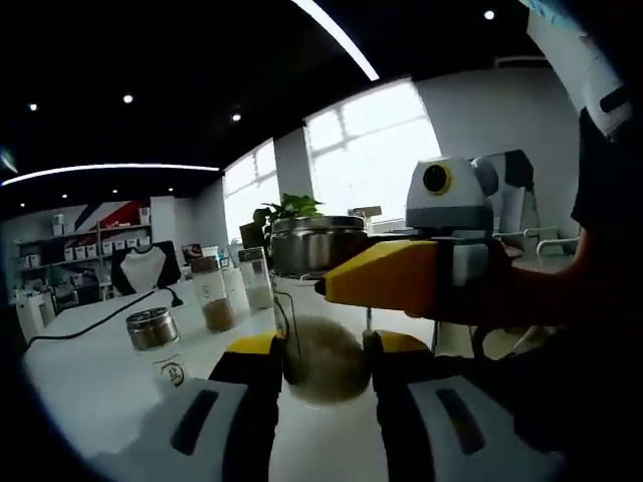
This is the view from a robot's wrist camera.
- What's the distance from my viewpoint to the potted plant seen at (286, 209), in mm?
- 1045 mm
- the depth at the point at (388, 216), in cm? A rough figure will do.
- 240 cm
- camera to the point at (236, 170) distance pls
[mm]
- 3790 mm
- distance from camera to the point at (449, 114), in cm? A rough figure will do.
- 174 cm
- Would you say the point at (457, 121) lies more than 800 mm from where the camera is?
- yes
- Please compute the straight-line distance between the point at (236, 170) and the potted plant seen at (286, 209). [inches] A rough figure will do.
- 135 in
